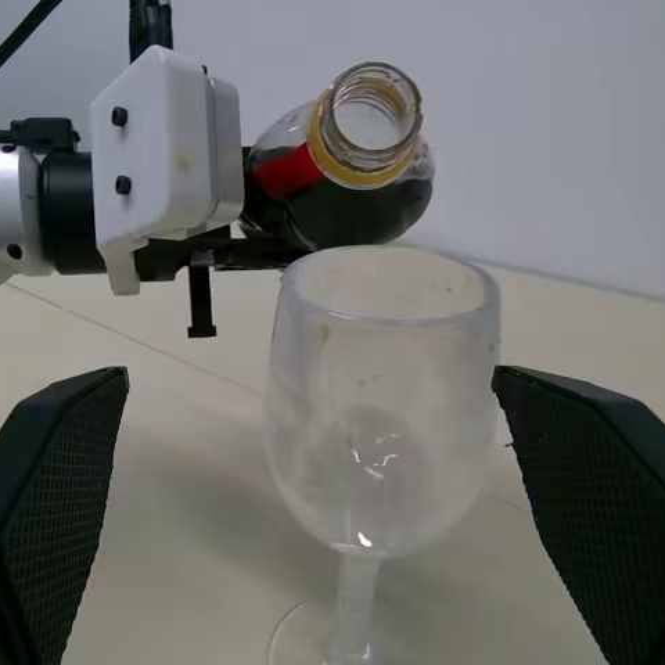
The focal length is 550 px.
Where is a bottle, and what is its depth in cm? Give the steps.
Position in the image: (340, 172)
Edges: (326, 90), (342, 245)
Size in the image = √((342 − 326)² + (245 − 90)²) = 156 px
True size ≈ 4.8 cm
Distance from the camera = focal length × true size / size in the image = 550 × 4.8 / 156 = 16.9 cm
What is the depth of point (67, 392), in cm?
8.2
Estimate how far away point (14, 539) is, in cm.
6.0
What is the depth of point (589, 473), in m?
0.075
